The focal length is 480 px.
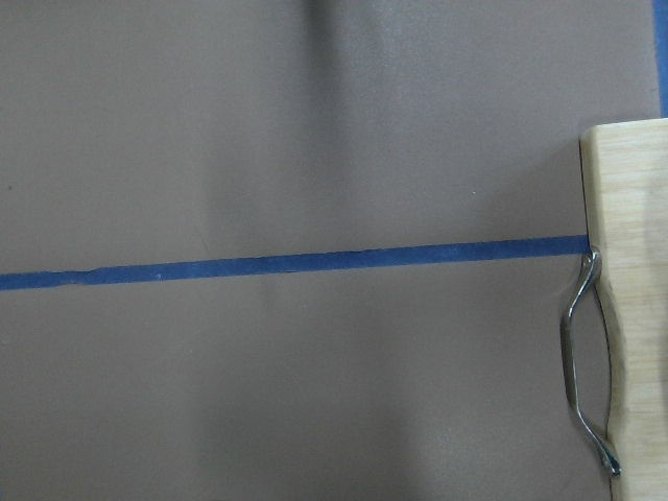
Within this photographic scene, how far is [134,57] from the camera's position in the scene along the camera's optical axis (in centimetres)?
28.9

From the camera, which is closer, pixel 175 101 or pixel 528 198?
pixel 528 198

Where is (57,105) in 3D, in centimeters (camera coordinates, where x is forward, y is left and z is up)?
(29.4, 16.9, 8.7)

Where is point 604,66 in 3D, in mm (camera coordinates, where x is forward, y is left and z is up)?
(261, -146, 99)

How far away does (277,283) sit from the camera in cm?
27.8

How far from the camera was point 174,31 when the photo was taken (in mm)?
287

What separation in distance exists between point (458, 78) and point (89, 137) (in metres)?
0.221

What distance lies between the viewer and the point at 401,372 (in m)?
0.270

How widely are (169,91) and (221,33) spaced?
0.046 metres

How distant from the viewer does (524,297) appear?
26.3 centimetres

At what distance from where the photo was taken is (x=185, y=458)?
28.2 centimetres

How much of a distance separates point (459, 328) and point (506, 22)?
172 mm

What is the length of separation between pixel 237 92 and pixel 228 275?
0.107 m

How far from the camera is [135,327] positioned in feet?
0.941

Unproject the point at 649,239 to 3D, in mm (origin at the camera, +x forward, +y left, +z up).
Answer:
(241, -158, 5)

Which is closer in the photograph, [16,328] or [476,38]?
[476,38]

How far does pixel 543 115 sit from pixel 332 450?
220mm

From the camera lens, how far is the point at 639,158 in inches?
9.55

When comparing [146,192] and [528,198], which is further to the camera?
[146,192]

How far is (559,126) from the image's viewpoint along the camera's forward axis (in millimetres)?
263

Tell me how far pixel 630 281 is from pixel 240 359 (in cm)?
21.2
